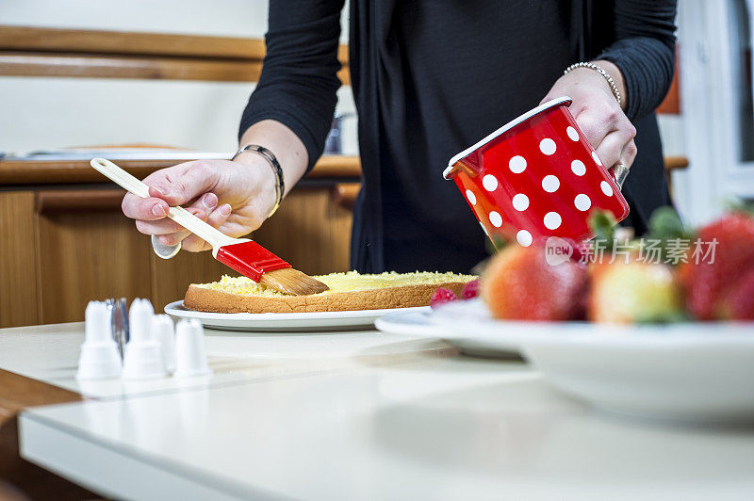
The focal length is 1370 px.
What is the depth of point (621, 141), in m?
1.12
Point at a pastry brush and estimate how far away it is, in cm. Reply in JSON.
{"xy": [224, 243], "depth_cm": 114.5}
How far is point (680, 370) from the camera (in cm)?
68.8
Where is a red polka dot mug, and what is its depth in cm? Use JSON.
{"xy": [537, 178], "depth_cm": 100.1}
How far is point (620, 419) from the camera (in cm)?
74.1
